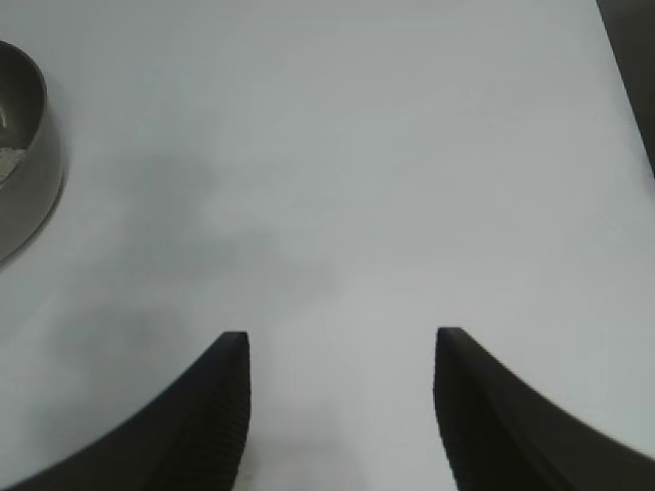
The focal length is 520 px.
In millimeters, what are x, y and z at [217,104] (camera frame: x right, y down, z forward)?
(-83, -95, 387)

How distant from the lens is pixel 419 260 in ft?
1.06

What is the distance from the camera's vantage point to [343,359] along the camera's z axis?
0.29 meters

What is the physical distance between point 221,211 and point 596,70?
0.31 m

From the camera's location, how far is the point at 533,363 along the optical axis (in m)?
0.29

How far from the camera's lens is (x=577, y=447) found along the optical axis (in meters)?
0.07

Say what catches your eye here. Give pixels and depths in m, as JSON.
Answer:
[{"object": "rice container", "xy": [23, 165], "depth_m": 0.281}]

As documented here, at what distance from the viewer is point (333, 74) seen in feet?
1.34

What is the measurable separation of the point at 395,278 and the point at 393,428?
86mm

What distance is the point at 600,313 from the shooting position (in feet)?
1.01

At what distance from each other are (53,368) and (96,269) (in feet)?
0.20

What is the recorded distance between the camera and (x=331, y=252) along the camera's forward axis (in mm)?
326

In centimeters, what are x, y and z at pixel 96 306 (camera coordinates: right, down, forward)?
(-13.5, 4.2, 30.4)

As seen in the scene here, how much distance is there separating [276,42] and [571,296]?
289mm

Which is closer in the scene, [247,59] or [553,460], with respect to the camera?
[553,460]

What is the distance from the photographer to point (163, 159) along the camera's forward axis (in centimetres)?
36.0

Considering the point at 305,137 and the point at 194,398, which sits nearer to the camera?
the point at 194,398

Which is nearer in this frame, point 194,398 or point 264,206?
point 194,398
